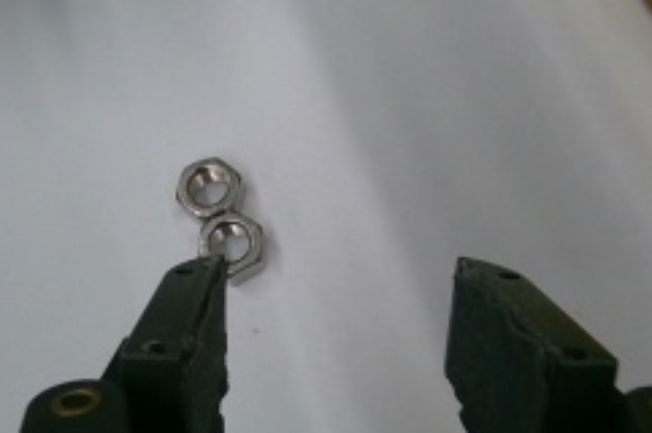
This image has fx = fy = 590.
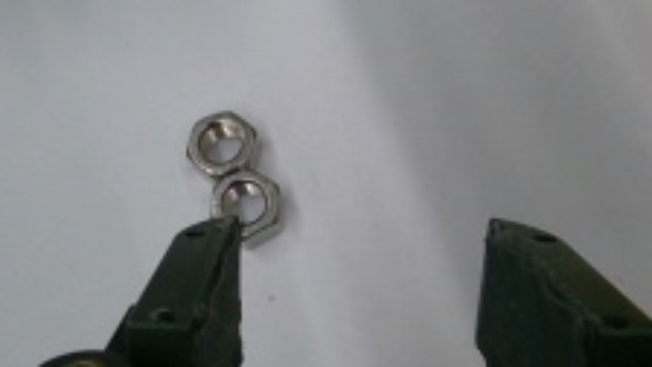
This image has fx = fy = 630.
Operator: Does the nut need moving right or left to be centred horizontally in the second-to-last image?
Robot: right
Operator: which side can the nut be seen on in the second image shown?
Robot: left
